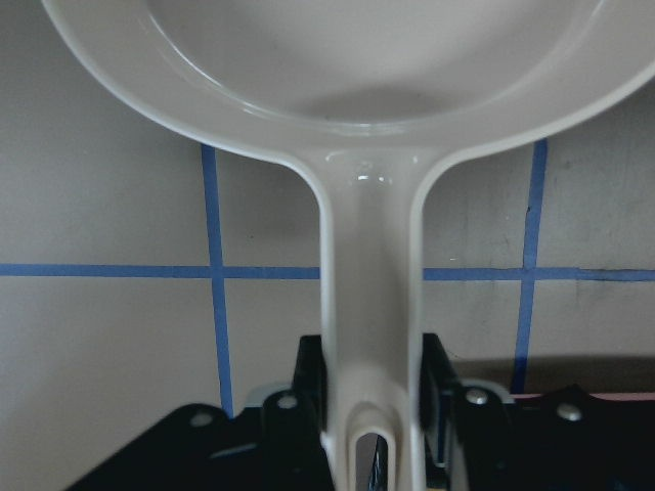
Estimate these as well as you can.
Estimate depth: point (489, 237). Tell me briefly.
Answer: Around 35.6 cm.
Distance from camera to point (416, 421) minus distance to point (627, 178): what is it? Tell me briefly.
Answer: About -19.9 cm.
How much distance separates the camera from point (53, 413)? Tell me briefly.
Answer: About 40.1 cm from the camera.
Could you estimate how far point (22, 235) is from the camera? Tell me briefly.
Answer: Close to 36.1 cm.
